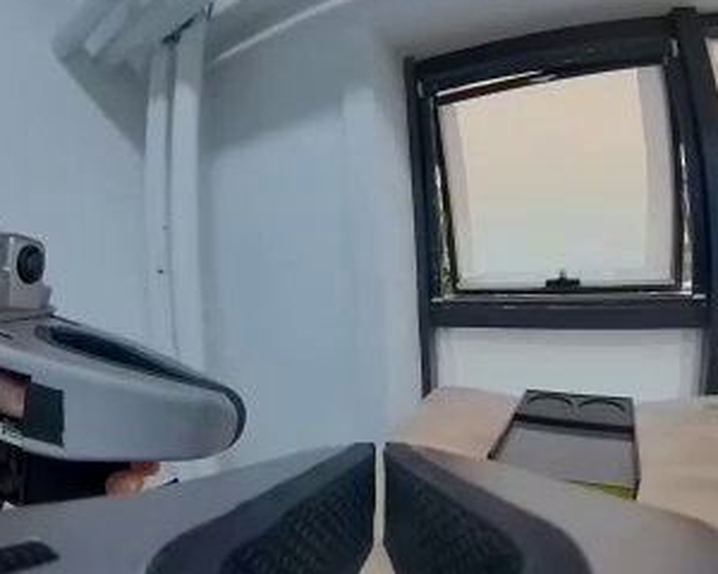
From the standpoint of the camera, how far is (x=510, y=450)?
49.7cm

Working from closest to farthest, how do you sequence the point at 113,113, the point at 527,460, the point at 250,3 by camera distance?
1. the point at 527,460
2. the point at 250,3
3. the point at 113,113

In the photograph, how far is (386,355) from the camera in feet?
3.329

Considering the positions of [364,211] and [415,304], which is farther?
[415,304]

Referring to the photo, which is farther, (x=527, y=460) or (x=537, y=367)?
(x=537, y=367)

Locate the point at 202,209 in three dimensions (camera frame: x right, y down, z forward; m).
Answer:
(-0.638, -0.311, 1.390)

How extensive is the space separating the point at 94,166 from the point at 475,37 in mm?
1521

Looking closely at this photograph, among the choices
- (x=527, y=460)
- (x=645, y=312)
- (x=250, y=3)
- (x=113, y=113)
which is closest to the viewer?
(x=527, y=460)

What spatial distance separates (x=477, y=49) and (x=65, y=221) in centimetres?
163.3

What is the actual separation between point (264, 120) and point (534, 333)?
3.829 ft

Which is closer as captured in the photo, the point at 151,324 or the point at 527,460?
the point at 527,460

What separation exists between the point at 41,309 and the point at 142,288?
5.024ft

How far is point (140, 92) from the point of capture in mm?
1376

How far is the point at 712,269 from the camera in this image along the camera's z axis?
29.41 inches

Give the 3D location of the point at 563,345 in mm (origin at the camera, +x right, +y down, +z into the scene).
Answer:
(647, 192, 1047)

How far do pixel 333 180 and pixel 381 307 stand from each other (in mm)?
404

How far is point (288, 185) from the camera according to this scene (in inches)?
45.06

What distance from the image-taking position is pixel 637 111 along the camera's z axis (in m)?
0.916

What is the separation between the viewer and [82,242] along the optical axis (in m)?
1.237

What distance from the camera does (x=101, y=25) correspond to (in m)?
1.046

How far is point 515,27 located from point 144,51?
140.6 centimetres

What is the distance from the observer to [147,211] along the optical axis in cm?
120.4

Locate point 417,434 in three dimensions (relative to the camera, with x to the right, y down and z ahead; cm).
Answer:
(11.6, 29.7, 69.6)
